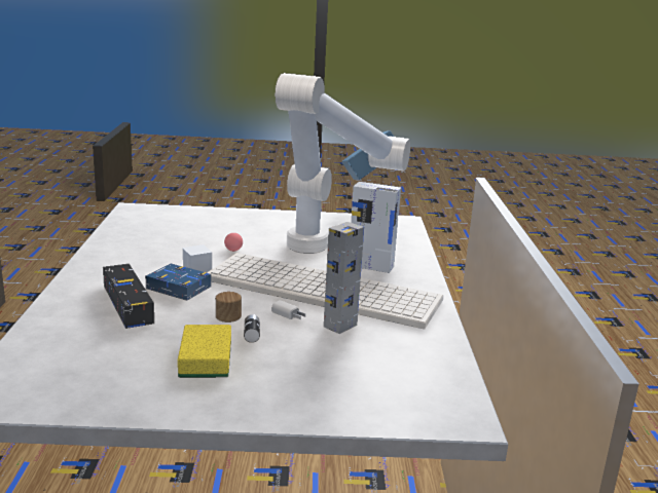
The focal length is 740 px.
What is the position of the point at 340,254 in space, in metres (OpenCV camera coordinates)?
(0.019, 0.012, 1.179)

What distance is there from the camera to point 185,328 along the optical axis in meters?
1.154

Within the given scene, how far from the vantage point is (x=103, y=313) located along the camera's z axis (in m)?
1.253

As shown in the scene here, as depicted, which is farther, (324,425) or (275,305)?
(275,305)

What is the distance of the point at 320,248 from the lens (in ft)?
5.125

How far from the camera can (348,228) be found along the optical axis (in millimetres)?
1184

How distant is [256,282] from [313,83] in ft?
1.265

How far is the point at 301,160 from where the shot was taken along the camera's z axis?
1.481 metres

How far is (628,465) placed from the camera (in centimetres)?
214.1

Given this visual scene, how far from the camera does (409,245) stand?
1634 mm

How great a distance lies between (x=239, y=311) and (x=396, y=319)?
0.270 metres

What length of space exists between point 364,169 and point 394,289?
42.8cm

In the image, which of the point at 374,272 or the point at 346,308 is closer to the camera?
the point at 346,308

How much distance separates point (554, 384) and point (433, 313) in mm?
239

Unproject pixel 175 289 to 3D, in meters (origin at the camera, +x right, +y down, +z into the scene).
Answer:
(-0.275, 0.076, 1.320)

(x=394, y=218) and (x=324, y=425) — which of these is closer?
(x=324, y=425)

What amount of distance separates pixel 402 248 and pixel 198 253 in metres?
0.460

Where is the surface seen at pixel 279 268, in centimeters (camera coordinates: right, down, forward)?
(-9.7, 4.3, 143.3)

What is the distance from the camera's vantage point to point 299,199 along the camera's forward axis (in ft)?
5.057

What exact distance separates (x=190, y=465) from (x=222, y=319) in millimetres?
956

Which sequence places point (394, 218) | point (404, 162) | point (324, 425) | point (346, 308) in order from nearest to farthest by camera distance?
1. point (324, 425)
2. point (346, 308)
3. point (394, 218)
4. point (404, 162)

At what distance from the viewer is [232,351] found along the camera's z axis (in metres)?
1.153

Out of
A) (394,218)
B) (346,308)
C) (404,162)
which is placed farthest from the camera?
(404,162)
